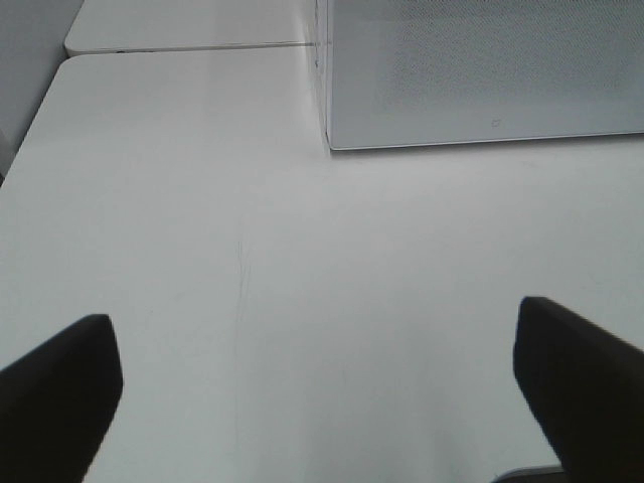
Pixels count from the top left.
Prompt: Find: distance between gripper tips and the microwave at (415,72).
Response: 39.7 centimeters in a straight line.

